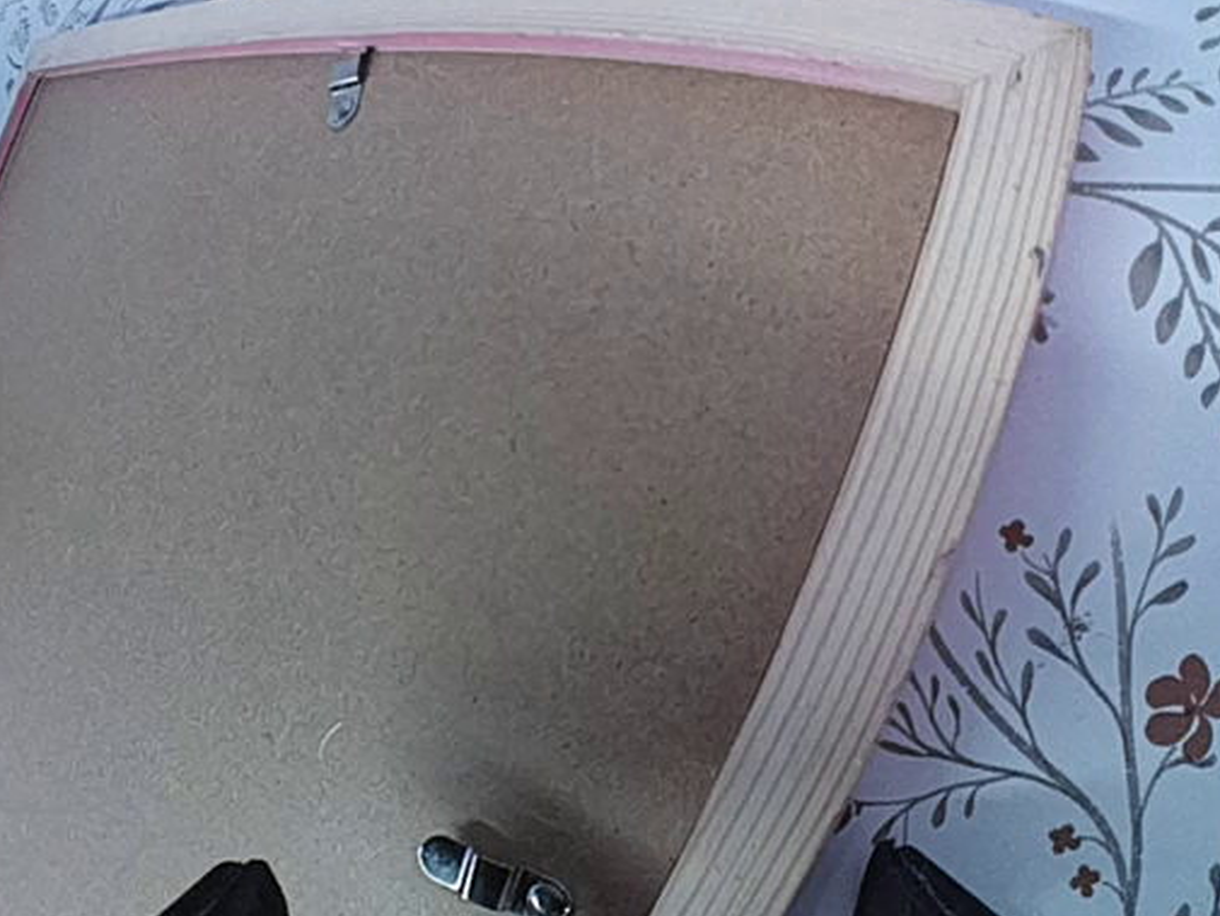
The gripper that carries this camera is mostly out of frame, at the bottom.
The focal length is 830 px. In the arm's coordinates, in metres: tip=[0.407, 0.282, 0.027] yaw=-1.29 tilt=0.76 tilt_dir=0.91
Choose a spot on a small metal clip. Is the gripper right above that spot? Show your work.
Small metal clip: at (349, 73)
Spot straight below the gripper: (617, 876)
Error right in the picture ~ -0.053 m
Error up in the picture ~ 0.144 m
Picture right, in the arm's axes = (cos(yaw), sin(yaw)) = (cos(-1.29), sin(-1.29)) = (0.277, -0.961)
Picture up, in the arm's axes = (-sin(yaw), cos(yaw)) = (0.961, 0.277)
Move = error right * picture right + error up * picture up = -0.053 * (0.277, -0.961) + 0.144 * (0.961, 0.277) = (0.124, 0.091) m
Goal = tip + move = (0.407, 0.282) + (0.124, 0.091) = (0.531, 0.373) m
Length of the move = sqrt(0.124**2 + 0.091**2) = 0.154 m
Lined up (within 0.02 m)? 0.154 >= 0.02, so no
